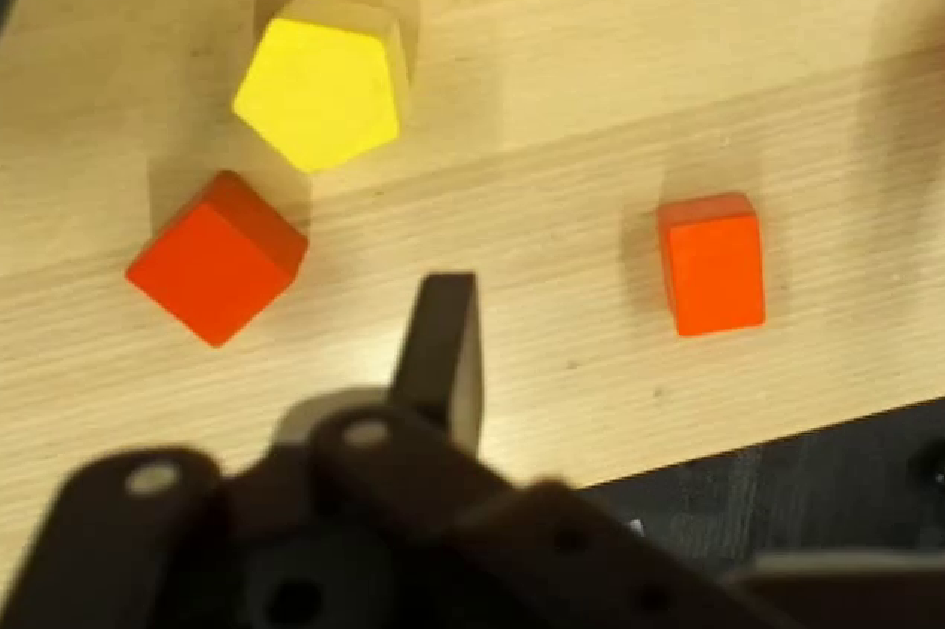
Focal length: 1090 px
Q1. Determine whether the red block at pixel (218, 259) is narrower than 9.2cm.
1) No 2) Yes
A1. 2

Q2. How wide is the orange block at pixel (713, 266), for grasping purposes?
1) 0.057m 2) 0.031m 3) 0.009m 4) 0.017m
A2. 2

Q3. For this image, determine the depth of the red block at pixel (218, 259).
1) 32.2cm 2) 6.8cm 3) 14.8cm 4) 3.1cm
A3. 1

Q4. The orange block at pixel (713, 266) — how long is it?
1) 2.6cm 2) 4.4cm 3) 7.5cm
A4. 2

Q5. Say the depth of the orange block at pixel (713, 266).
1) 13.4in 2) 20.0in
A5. 1

